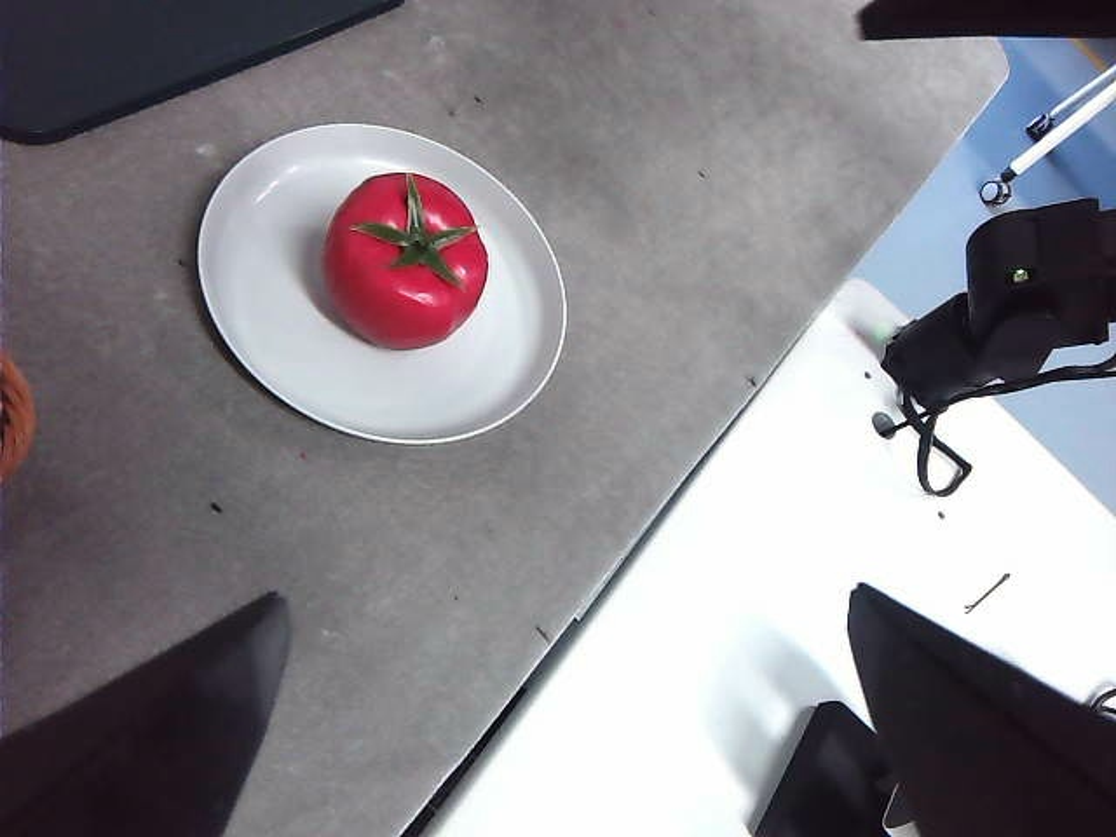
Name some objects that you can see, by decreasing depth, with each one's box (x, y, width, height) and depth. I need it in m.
1. white plate: [199, 124, 368, 321]; 0.397 m
2. black tray: [0, 0, 403, 143]; 0.385 m
3. red tomato: [324, 173, 164, 176]; 0.355 m
4. orange woven object: [0, 354, 37, 127]; 0.269 m

